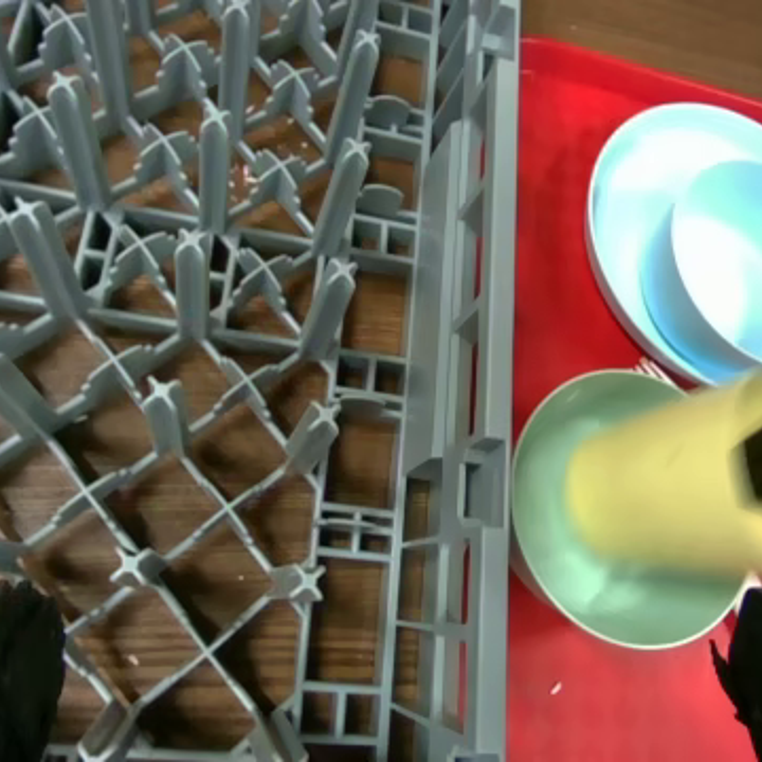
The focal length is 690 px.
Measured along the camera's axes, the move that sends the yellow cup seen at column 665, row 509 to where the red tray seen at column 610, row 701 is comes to 1 cm left, 9 cm down and 3 cm forward.
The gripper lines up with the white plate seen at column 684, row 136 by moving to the right.
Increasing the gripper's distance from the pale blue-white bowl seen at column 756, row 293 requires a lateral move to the left.
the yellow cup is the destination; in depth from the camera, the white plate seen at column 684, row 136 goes closer
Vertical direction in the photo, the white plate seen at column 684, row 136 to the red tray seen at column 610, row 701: down.
